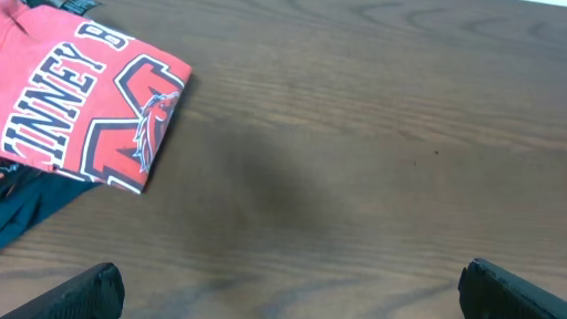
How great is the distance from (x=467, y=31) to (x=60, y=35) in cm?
59.2

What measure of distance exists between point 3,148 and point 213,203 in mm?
189

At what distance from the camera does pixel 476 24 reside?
60.7cm

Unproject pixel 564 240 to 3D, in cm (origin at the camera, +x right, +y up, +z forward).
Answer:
(33.9, -9.9, 42.2)

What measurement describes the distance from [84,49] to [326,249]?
317mm

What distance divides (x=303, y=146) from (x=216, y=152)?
4.15 inches

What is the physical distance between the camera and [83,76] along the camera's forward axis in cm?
34.4

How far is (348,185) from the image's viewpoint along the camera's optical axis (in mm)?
424

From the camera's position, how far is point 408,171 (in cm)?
44.4

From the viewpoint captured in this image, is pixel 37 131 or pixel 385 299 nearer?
pixel 37 131

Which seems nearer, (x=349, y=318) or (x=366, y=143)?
(x=349, y=318)

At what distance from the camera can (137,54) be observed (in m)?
0.38

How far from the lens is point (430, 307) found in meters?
0.37

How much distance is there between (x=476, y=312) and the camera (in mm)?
88

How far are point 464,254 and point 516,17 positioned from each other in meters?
0.49

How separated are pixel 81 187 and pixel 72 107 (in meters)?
0.09

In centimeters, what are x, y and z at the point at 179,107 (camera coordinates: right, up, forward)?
(-12.8, 6.4, 44.8)

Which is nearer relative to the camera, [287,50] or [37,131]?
[37,131]

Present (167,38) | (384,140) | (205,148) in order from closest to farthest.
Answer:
(205,148) → (384,140) → (167,38)

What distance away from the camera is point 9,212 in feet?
1.08

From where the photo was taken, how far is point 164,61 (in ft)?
1.28

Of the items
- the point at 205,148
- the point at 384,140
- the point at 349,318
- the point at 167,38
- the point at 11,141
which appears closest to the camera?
the point at 11,141

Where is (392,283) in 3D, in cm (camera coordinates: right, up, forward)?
(11.4, -12.9, 37.3)
